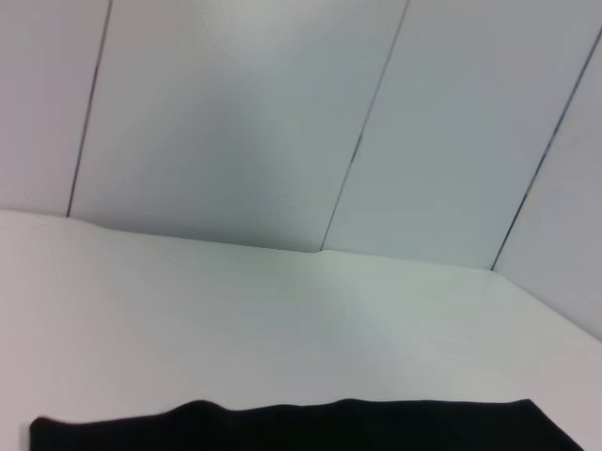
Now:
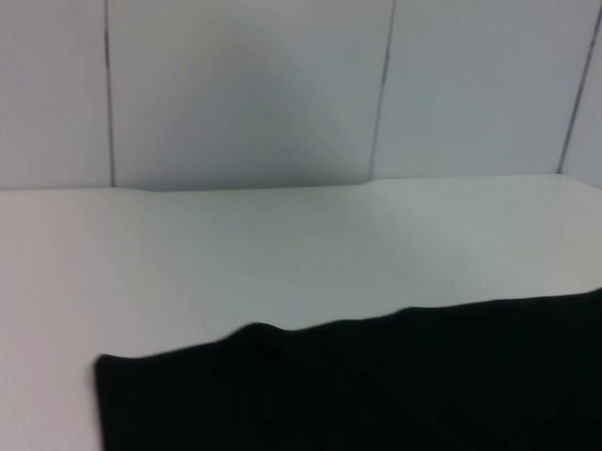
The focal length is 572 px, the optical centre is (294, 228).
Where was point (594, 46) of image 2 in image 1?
[544, 162]
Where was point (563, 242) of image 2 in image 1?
[493, 346]
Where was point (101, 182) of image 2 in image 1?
[56, 210]
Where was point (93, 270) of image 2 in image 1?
[38, 312]
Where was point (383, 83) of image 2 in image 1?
[351, 161]
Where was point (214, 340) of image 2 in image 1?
[155, 413]
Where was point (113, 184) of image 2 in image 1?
[68, 214]
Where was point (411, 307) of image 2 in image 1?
[350, 399]
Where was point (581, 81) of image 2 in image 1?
[527, 191]
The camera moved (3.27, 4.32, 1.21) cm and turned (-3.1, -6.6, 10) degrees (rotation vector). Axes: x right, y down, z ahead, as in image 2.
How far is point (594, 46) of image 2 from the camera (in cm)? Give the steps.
Match in image 1: (544, 162)
Lens distortion: small
Without the rotation = (544, 162) rotated by (3.1, 6.6, -10) degrees = (610, 74)
Shift in y = 74 − 46 = 28 px
Pixels from centre = 74 − 228 = -154 px
Depth = (focal length × move down − pixels from centre × move ahead) ÷ shift = (572 × 4.32 − (-154) × 1.21) ÷ 28 = (2471.04 − (-186.34)) ÷ 28 = 2657.38 ÷ 28 = 94.9 cm
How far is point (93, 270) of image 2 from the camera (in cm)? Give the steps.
Match in image 1: (38, 312)
Lens distortion: small
Without the rotation = (38, 312) rotated by (3.1, 6.6, -10) degrees = (130, 313)
Shift in y = 313 − 270 = 43 px
Pixels from centre = 313 − 228 = 85 px
Depth = (focal length × move down − pixels from centre × move ahead) ÷ shift = (572 × 4.32 − 85 × 1.21) ÷ 43 = (2471.04 − 102.85) ÷ 43 = 2368.19 ÷ 43 = 55.1 cm
